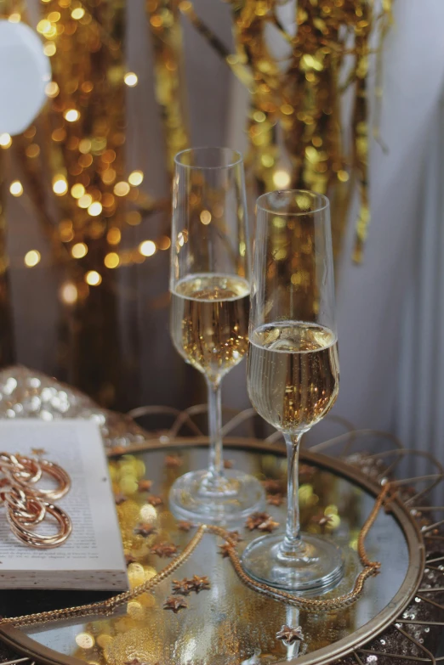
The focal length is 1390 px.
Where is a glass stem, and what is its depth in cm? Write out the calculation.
Pixel: (293, 495)
Opposite edges: (291, 554), (293, 433)
Size in the image = sqrt((293 - 291)^2 + (554 - 433)^2) = 121 px
Real size ≈ 7.6 cm
Distance = focal length * real size / size in the image = 1390 * 7.6 / 121 = 87.3 cm
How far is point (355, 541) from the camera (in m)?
0.930
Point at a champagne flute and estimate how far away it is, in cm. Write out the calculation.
Pixel: (293, 367)
Opposite edges: (293, 190), (293, 588)
Size in the image = 588 - 190 = 398 px
Real size ≈ 23.4 cm
Distance = focal length * real size / size in the image = 1390 * 23.4 / 398 = 81.7 cm
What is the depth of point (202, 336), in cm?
92.0
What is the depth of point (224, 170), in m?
0.921
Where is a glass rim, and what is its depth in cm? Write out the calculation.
Pixel: (293, 192)
Opposite edges: (256, 203), (329, 202)
Size in the image = sqrt((329 - 256)^2 + (203 - 202)^2) = 73 px
Real size ≈ 4.3 cm
Distance = focal length * real size / size in the image = 1390 * 4.3 / 73 = 81.9 cm
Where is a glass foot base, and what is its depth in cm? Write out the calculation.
Pixel: (294, 567)
Opposite edges: (241, 560), (343, 566)
Size in the image = sqrt((343 - 241)^2 + (566 - 560)^2) = 102 px
Real size ≈ 6.5 cm
Distance = focal length * real size / size in the image = 1390 * 6.5 / 102 = 88.6 cm
